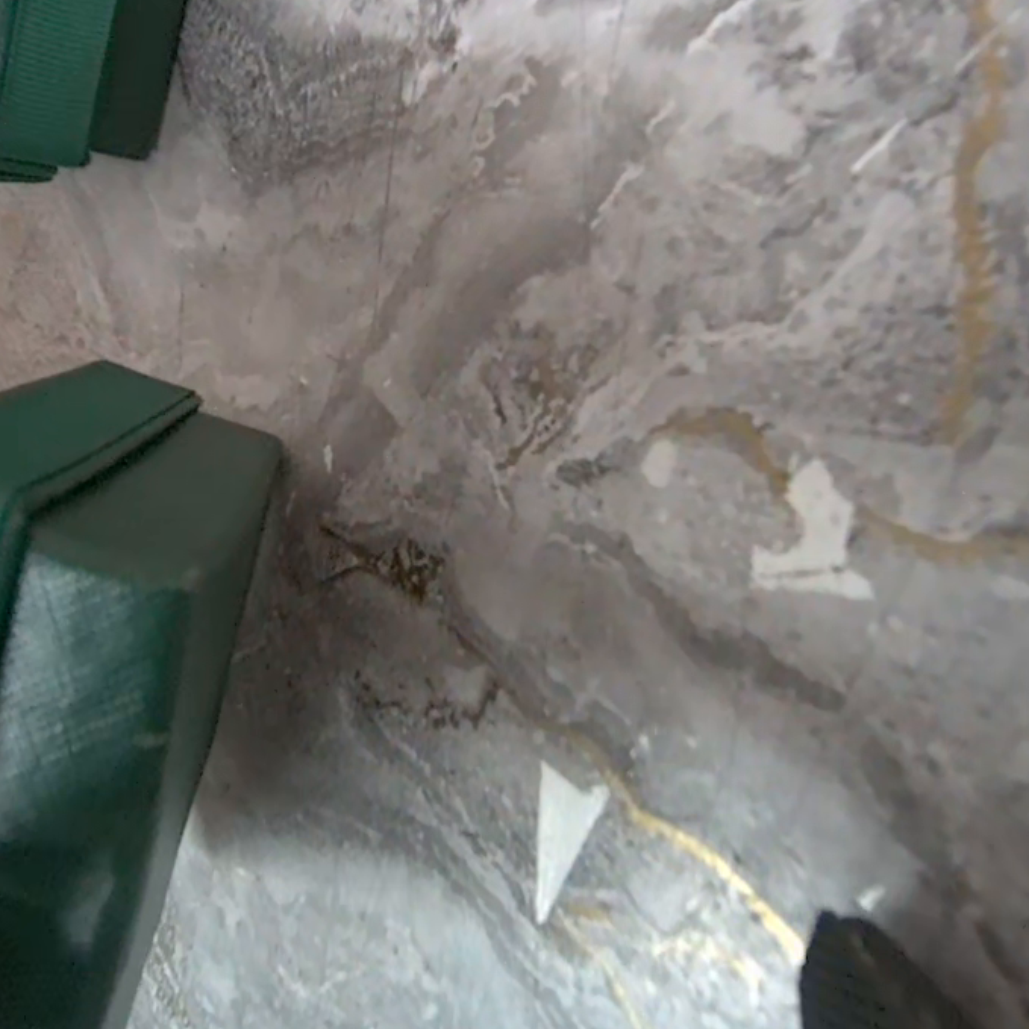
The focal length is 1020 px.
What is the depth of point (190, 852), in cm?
18.7
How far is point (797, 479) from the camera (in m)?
0.108
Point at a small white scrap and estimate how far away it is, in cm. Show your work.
Position in the image: (813, 561)
Edges: (810, 591), (825, 465)
Apparent size = √((825 − 810)² + (591 − 465)²) = 127 px
Physical size ≈ 1.3 cm
Distance = focal length × physical size / apparent size = 1020 × 1.3 / 127 = 10.4 cm
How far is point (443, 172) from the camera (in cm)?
14.5
